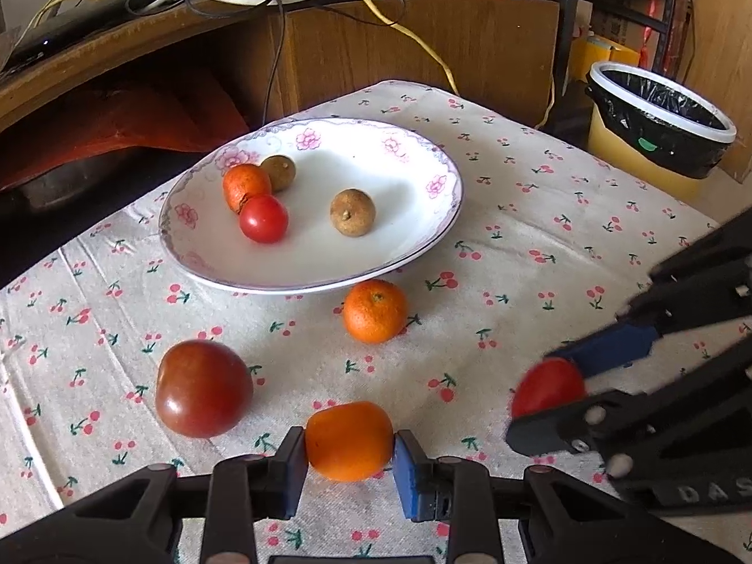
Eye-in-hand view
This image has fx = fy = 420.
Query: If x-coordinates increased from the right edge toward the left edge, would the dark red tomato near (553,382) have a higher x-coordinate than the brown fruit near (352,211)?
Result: no
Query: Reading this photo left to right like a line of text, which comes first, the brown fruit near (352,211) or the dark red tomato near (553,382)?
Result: the brown fruit
